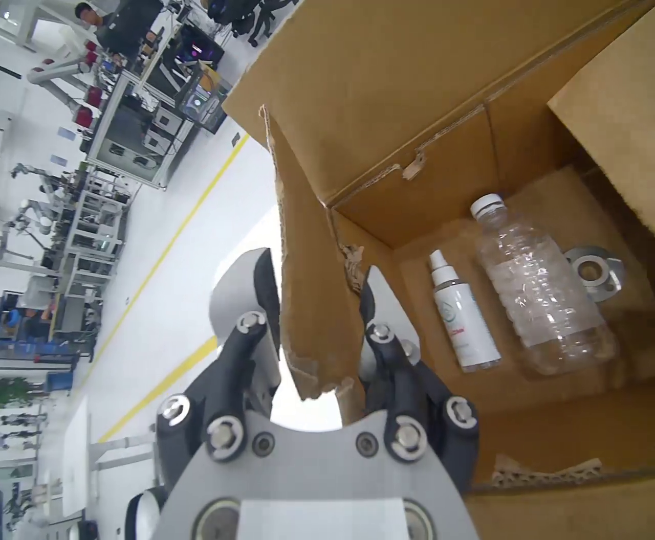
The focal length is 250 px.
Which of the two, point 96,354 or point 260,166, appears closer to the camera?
point 260,166

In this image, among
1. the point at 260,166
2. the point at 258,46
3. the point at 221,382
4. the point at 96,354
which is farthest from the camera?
the point at 96,354

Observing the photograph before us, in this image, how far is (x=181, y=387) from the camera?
5.929 ft

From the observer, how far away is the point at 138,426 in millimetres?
2159

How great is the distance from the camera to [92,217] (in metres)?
3.933

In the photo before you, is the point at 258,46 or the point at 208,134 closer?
the point at 258,46

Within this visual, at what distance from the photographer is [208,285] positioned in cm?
190.5

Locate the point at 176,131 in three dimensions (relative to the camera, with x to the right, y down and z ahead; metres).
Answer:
(-1.611, -1.574, 2.645)

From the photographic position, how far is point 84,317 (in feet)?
13.007

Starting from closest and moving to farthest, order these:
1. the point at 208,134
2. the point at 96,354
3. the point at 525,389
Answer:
the point at 525,389, the point at 208,134, the point at 96,354

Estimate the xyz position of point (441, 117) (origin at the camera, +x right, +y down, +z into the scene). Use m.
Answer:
(0.092, -0.116, 0.178)

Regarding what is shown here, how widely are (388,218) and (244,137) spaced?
220.1 cm

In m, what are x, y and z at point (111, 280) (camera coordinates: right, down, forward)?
(-3.632, 0.149, 4.089)

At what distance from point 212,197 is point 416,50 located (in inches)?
92.90

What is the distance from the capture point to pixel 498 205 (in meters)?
0.251

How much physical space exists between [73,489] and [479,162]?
225.7 centimetres

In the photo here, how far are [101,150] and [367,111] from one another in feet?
12.080

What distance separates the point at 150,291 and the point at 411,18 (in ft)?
10.674

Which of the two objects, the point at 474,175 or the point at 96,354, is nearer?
the point at 474,175

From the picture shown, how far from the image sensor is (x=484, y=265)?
263mm

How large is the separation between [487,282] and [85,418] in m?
1.975

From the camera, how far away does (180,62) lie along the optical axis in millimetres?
2363

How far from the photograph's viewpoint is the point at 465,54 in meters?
0.150
